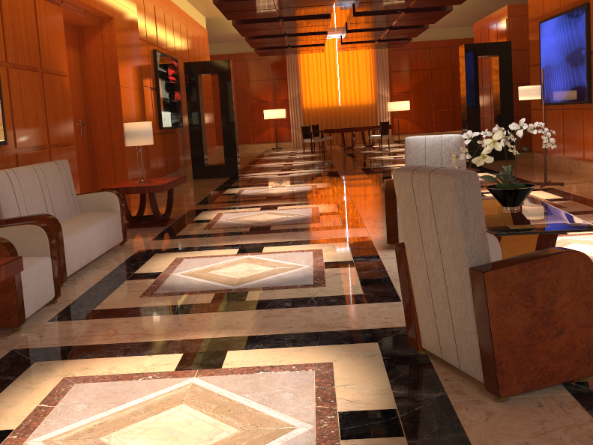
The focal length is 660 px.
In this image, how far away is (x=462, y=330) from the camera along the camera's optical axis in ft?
9.45

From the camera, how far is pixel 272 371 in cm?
327

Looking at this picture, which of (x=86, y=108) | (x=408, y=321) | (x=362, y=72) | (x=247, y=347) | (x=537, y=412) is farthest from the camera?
(x=362, y=72)

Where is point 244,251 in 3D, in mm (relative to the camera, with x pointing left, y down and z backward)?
(489, 267, -6225)

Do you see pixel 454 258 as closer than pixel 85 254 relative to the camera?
Yes

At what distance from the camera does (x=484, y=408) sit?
2734mm

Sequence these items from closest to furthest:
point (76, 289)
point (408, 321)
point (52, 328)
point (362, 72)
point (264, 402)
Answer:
point (264, 402), point (408, 321), point (52, 328), point (76, 289), point (362, 72)

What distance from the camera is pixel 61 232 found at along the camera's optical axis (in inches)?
205

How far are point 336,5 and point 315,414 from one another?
1661cm

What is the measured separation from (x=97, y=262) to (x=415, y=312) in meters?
3.76

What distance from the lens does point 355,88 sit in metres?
25.1

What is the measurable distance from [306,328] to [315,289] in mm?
848

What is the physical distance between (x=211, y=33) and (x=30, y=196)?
57.7 ft

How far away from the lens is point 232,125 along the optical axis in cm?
1406

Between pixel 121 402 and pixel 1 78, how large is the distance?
161 inches

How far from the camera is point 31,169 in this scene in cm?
586

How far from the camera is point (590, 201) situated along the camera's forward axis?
25.5ft

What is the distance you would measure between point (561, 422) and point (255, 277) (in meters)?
2.94

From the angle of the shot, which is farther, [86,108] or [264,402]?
[86,108]

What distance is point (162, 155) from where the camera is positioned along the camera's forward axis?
40.1ft

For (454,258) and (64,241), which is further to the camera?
(64,241)

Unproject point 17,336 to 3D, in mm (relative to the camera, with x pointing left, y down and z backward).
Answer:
(1693, 692, -4094)

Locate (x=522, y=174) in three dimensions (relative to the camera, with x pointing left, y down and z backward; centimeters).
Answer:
(-379, -80, -1108)
